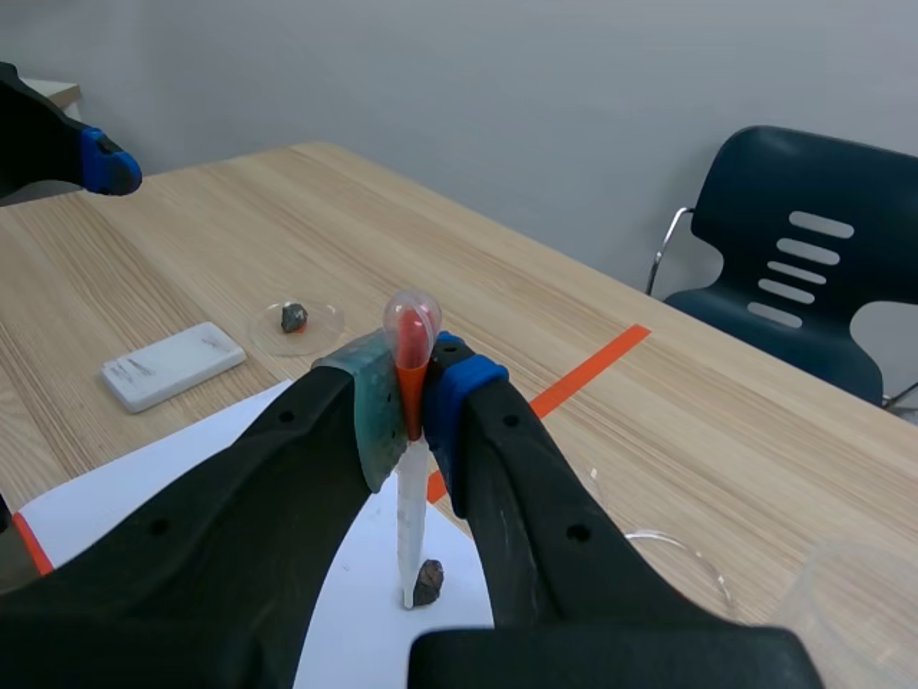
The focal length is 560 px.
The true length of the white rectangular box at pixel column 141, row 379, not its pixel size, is 10.3 cm.
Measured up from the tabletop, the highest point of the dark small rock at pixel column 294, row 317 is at 1.6 cm.
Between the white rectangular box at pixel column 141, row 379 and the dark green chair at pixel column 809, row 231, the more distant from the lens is the dark green chair.
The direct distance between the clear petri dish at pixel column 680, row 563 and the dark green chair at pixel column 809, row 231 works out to 89.9 cm.
